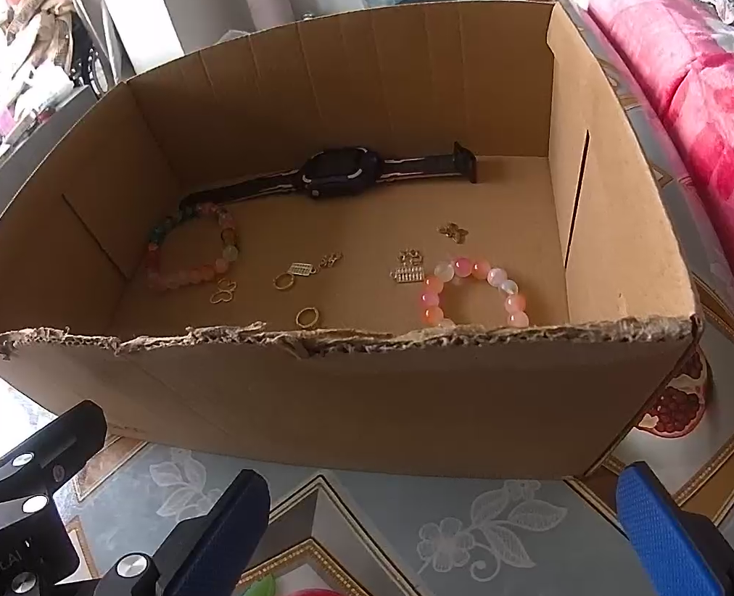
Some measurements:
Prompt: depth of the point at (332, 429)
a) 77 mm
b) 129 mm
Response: b)

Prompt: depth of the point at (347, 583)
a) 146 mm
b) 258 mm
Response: a)

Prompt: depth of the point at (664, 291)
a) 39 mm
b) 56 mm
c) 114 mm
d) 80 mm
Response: d)

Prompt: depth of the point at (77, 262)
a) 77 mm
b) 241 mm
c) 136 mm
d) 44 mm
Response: b)

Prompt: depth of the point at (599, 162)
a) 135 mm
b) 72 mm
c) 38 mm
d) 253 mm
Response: a)

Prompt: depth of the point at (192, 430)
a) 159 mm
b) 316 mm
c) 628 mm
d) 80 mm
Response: a)

